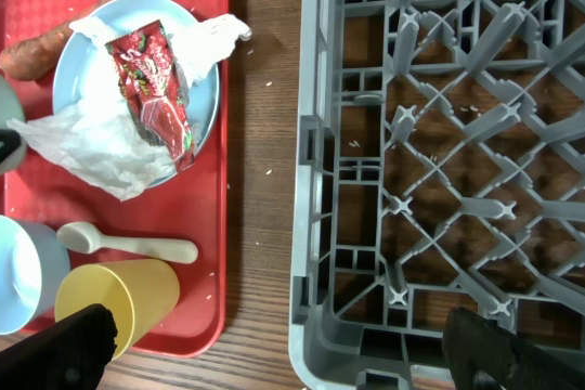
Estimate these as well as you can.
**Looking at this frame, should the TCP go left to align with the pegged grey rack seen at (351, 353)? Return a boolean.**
False

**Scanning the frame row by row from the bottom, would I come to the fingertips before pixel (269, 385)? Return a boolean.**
False

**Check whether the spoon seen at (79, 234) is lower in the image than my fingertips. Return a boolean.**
False

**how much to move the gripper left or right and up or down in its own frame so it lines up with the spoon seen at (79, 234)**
Left by 205 mm, down by 116 mm

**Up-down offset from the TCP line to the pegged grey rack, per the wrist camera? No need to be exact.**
Down by 130 mm

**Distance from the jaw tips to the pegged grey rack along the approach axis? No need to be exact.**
103 mm

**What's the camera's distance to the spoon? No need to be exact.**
360 mm

